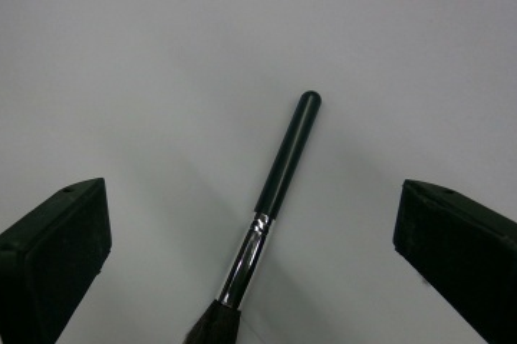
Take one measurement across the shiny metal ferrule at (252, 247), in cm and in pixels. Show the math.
True size ≈ 4.6 cm
Edges: (227, 306), (267, 215)
Size in pixels = √((267 - 227)² + (306 - 215)²) = 99 px
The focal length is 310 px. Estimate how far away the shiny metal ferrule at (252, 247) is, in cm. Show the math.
Depth = focal length · true size / size in pixels = 310 · 4.6 / 99 = 14.4 cm
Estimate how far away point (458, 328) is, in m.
0.15
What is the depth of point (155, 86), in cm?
18.0
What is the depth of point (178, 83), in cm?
18.0
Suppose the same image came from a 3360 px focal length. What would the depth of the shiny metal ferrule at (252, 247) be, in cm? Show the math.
Depth = focal length · true size / size in pixels = 3360 · 4.6 / 99 = 156.1 cm
